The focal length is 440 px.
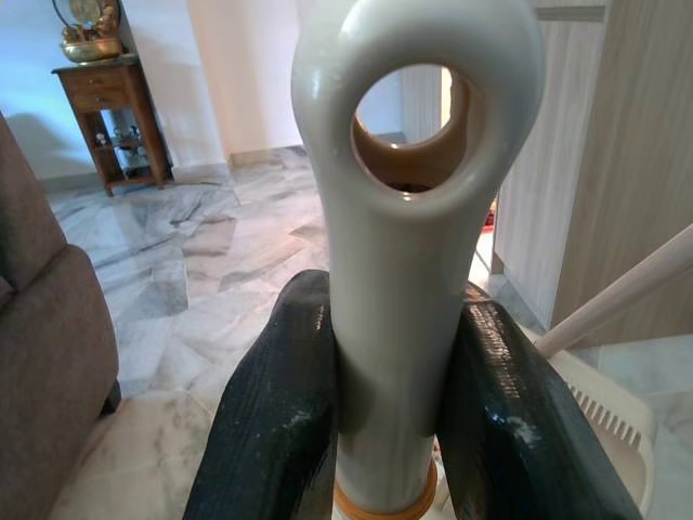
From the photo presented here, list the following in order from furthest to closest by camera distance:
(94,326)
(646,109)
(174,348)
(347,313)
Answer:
1. (174,348)
2. (94,326)
3. (646,109)
4. (347,313)

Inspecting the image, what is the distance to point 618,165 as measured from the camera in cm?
87.5

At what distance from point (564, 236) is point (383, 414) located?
3.347 feet

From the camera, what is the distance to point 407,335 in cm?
6.4

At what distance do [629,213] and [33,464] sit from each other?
4.123 ft

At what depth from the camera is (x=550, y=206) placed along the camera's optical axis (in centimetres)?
103.0

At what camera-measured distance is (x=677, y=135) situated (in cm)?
85.5

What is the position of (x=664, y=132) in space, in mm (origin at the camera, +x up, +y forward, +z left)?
(244, 849, -604)

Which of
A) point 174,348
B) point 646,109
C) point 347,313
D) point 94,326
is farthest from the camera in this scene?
point 174,348

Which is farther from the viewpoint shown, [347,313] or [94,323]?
[94,323]

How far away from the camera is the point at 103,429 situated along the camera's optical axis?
1.068 metres

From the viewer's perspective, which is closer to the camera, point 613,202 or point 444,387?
point 444,387

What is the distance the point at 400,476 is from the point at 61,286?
990 mm

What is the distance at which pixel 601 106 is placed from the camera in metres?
0.818

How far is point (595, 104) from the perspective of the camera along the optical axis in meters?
0.822

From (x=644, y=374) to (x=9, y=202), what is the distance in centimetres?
141.6

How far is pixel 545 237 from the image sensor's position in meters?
1.081

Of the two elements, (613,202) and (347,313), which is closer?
(347,313)

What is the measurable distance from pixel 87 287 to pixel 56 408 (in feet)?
0.824

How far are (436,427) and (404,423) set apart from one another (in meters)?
0.012

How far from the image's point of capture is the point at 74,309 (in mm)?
899

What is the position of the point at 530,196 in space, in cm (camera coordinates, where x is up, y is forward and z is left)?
(16.1, 113.5, -46.1)

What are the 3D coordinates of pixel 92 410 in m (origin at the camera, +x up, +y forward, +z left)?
(-0.327, 0.954, 0.561)
